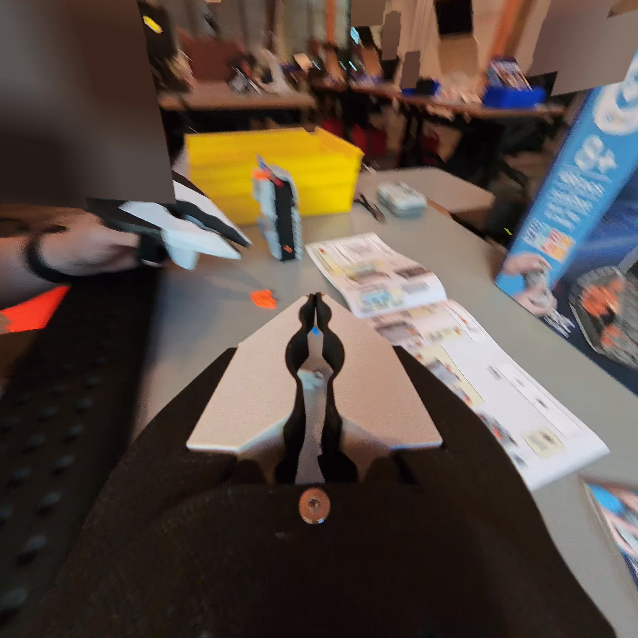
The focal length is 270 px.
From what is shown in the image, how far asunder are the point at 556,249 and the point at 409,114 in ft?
9.345

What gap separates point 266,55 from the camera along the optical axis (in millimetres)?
1643

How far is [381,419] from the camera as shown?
70 mm

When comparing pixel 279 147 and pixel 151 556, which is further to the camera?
pixel 279 147

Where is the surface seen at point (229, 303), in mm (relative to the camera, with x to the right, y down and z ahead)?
(-108, -18, 322)

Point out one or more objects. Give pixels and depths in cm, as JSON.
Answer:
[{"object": "yellow bin", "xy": [322, 179], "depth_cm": 46.5}]

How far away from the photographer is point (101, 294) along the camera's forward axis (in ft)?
0.983

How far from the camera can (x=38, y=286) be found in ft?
1.036

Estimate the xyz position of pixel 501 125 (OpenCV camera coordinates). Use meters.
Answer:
(1.310, -1.391, 1.920)

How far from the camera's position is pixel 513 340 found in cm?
28.3

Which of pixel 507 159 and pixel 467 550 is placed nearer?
pixel 467 550

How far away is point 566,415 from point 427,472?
0.803 ft

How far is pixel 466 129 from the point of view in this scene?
6.279 feet

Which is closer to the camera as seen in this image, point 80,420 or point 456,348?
point 80,420

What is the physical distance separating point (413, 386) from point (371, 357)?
17 millimetres

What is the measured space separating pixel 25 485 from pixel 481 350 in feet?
1.196

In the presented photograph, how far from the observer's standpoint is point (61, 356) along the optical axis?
23.6 centimetres

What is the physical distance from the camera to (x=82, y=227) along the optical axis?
27.3cm
